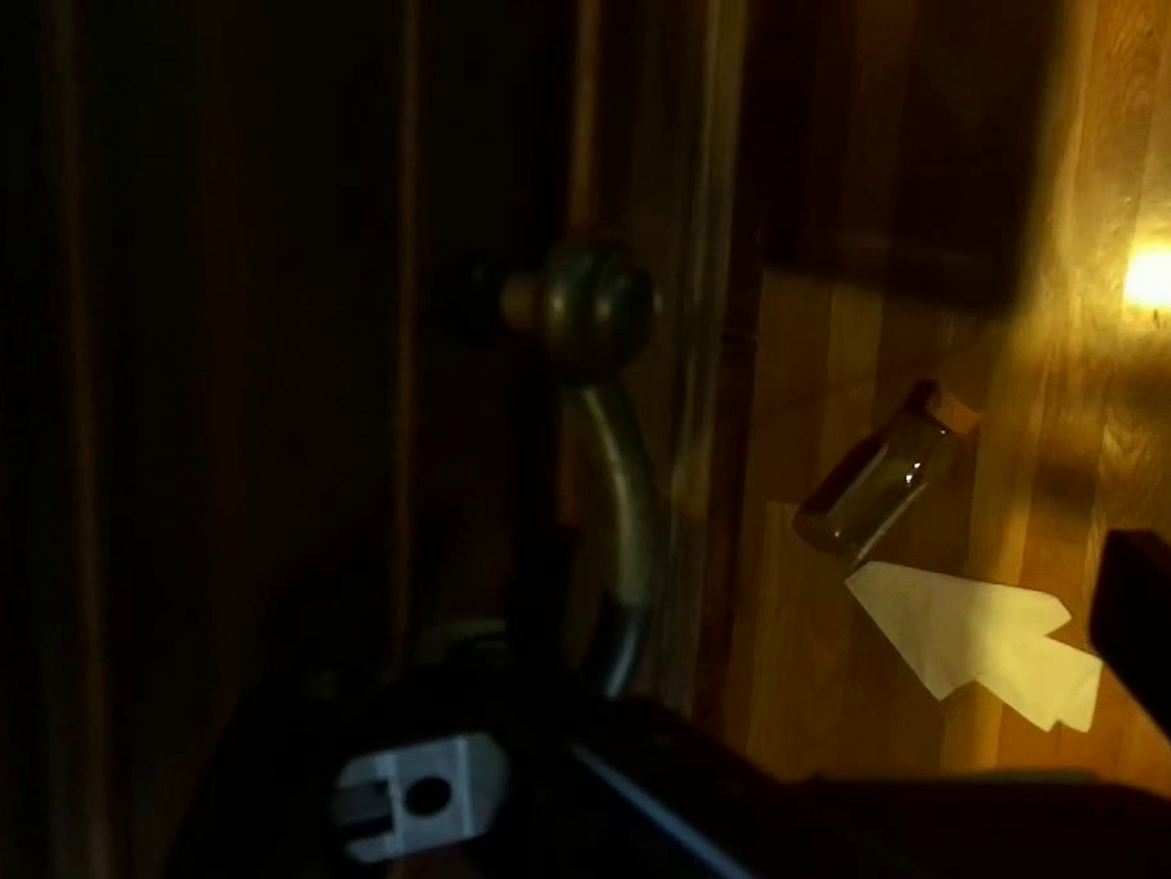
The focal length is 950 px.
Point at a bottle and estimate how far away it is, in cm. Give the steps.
Location: (900, 460)
Edge pixels: (817, 547), (955, 399)
Size in pixels = √((955 - 817)² + (547 - 399)²) = 202 px
Physical size ≈ 20.0 cm
Distance from the camera = focal length × physical size / size in pixels = 950 × 20.0 / 202 = 94.1 cm
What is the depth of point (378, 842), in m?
0.111
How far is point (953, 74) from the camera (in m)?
0.860
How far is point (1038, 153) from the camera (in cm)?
83.5
